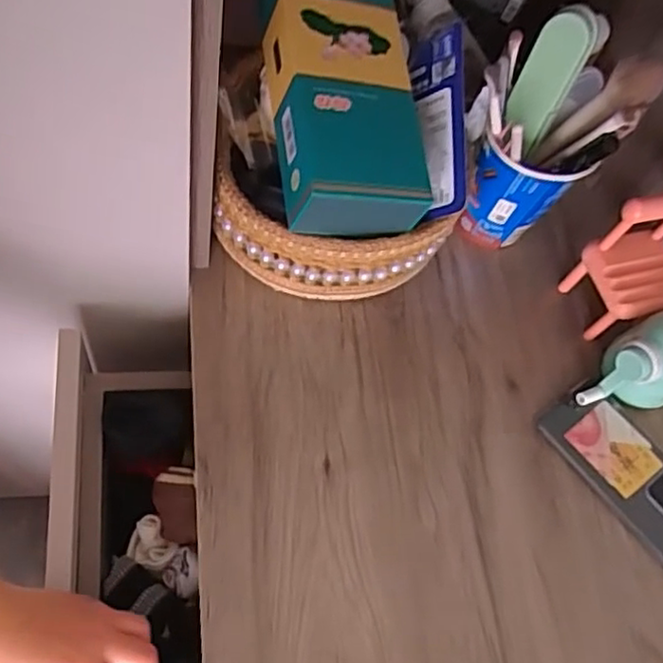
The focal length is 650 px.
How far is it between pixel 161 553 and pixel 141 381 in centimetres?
14.9

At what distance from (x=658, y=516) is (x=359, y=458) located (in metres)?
0.241

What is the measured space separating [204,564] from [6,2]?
1.208 feet

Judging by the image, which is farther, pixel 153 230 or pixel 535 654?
pixel 153 230

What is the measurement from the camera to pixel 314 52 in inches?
20.09

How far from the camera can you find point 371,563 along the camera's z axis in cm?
46.8

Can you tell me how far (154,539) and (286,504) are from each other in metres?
0.126

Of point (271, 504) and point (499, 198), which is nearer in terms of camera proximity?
point (271, 504)

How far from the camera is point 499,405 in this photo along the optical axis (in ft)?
1.821

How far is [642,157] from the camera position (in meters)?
0.622

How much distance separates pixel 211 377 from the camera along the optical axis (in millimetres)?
525

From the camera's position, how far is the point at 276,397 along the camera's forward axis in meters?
0.519

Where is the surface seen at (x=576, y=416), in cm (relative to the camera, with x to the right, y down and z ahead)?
(19.9, 7.4, 55.7)

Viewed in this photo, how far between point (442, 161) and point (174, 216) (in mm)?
214

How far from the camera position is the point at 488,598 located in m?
0.475

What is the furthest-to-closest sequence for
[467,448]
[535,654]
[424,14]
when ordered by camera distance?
[424,14] → [467,448] → [535,654]

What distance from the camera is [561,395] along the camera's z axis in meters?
0.571

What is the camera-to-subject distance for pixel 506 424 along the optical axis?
548 mm

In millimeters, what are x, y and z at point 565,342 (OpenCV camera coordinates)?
(204, 15, 606)

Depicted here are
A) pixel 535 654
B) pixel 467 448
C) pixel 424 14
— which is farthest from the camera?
pixel 424 14

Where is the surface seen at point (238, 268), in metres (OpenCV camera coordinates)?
(-0.082, -0.051, 0.565)

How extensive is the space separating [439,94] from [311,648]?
42.4cm

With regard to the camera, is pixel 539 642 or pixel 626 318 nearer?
pixel 539 642
